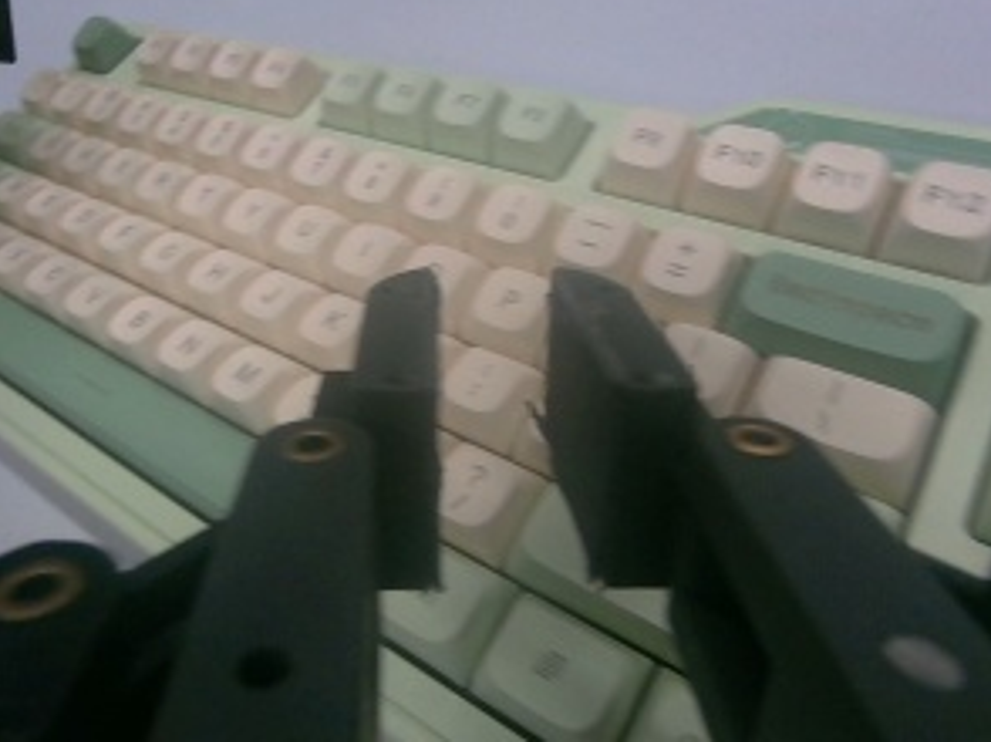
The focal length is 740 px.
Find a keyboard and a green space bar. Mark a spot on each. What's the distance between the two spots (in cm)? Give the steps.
Keyboard: at (884, 268), depth ≈ 13.1 cm
Green space bar: at (187, 450), depth ≈ 14.8 cm
Gap across the image ≈ 13.6 cm
Depth gap = 14.8 − 13.1 = 1.7 cm
Distance = √(gap across the image² + depth gap²) = √(13.6² + 1.7²) = 13.7 cm
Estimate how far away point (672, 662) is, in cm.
10.6
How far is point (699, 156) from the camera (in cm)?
14.8
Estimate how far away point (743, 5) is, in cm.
24.2
